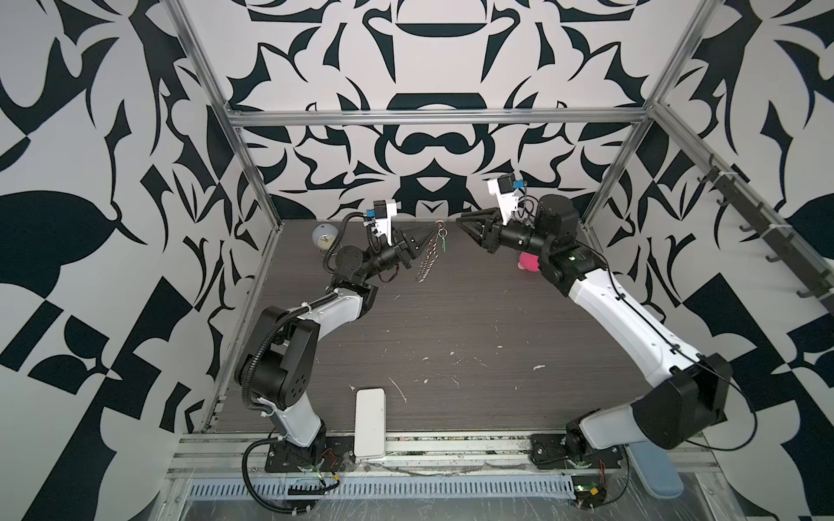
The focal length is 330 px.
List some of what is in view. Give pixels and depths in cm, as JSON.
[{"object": "white rectangular box", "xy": [370, 402], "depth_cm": 78.2}]
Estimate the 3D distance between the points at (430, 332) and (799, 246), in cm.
78.2
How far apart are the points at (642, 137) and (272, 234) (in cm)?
130.6
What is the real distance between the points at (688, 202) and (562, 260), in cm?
52.5
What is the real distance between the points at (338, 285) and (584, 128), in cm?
87.5
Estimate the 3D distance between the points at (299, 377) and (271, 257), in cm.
80.1
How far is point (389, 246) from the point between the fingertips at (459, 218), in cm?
16.2
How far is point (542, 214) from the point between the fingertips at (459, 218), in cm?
18.7
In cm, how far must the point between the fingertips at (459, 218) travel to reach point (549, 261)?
21.3
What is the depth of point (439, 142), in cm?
104.3
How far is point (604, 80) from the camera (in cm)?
90.1
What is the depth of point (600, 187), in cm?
116.9
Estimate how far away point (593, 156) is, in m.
1.08
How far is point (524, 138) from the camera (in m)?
1.04
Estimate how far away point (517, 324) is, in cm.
98.0
